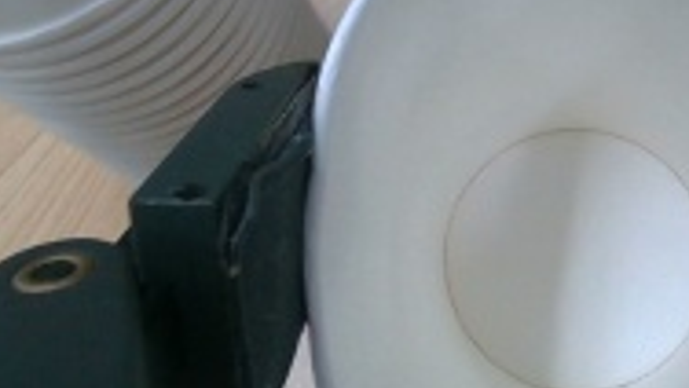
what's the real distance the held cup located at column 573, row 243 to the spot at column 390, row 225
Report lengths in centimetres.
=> approx 3cm
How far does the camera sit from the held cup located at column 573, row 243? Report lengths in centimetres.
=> Somewhere near 13cm.
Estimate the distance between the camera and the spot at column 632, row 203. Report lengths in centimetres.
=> 12cm.
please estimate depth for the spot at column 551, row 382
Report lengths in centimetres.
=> It's 13cm away.
